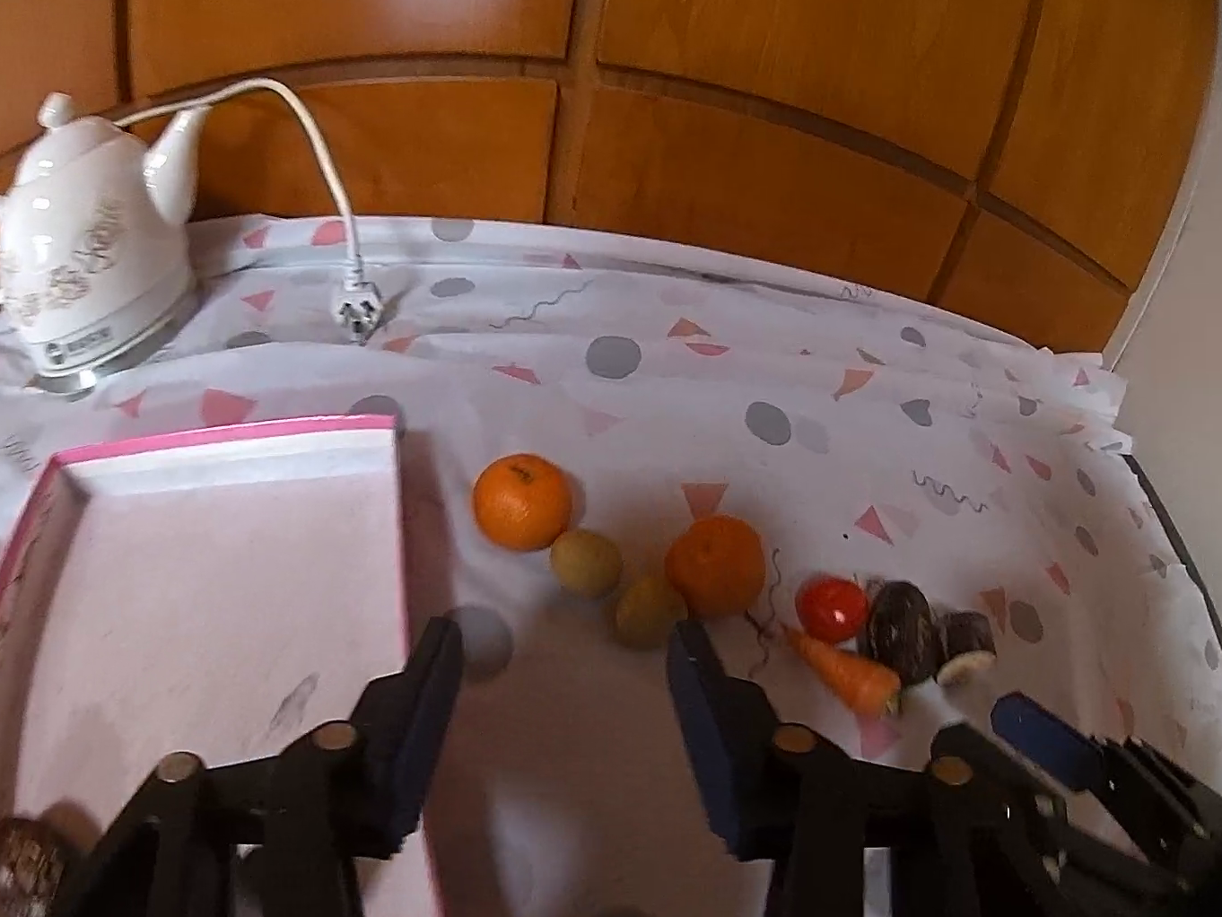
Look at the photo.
After a quarter turn to the left, which edge would the white kettle near (125, 270) be closer to, the top or bottom?
(a) top
(b) bottom
=> b
When handing tools across in bottom-to-top image order, which of the small orange near (523, 493) or the white kettle near (125, 270) passes over last?
(a) the white kettle
(b) the small orange
=> a
Passing an item from the spot of the white kettle near (125, 270) to the spot of the small orange near (523, 493), which image direction does it move: right or left?
(a) left
(b) right
=> b
